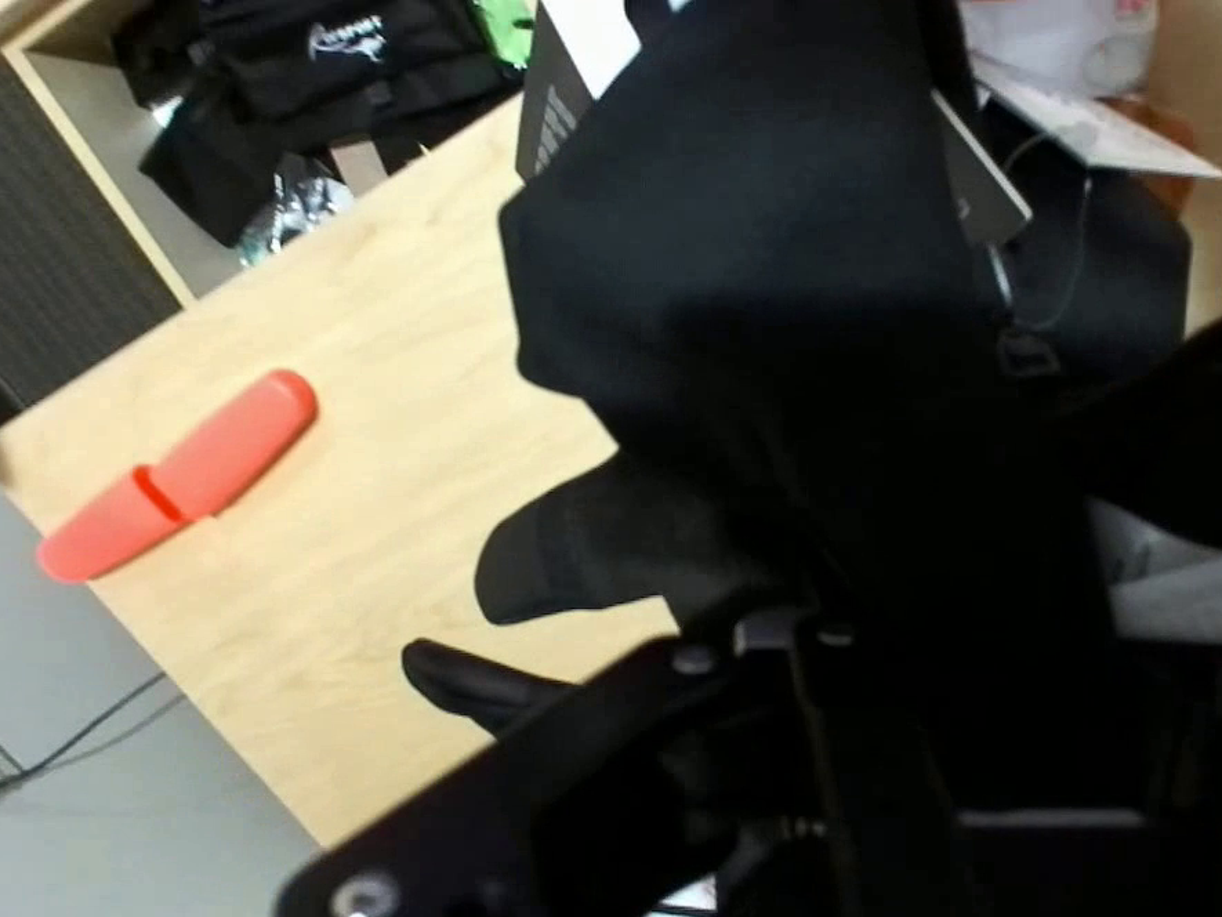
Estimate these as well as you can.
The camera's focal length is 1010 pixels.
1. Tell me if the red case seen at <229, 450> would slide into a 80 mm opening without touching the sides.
Yes.
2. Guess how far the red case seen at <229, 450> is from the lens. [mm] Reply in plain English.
In camera coordinates, the red case seen at <229, 450> has a depth of 577 mm.
